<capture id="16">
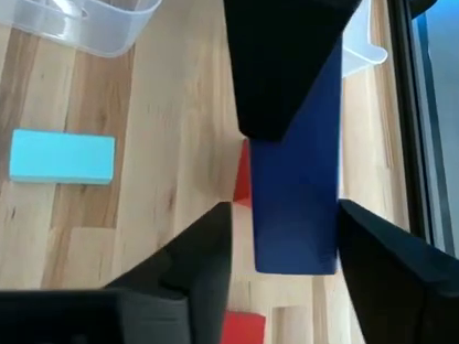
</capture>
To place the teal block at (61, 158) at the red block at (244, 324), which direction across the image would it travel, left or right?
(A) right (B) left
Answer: A
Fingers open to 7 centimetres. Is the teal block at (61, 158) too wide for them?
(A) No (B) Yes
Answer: A
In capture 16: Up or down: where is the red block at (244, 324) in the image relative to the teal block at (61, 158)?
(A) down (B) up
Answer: A
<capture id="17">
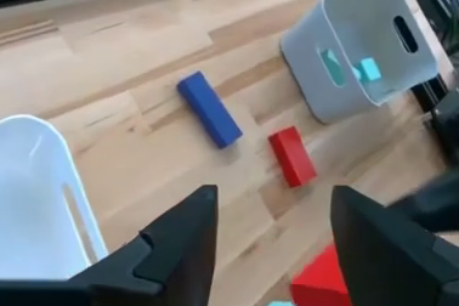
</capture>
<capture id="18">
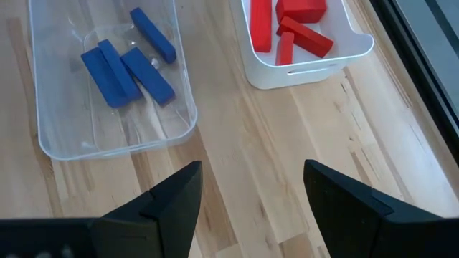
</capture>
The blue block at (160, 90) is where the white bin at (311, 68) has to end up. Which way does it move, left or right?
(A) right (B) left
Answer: B
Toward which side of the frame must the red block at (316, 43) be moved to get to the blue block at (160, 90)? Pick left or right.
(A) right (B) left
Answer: B
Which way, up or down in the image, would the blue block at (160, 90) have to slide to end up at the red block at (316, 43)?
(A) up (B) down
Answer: A
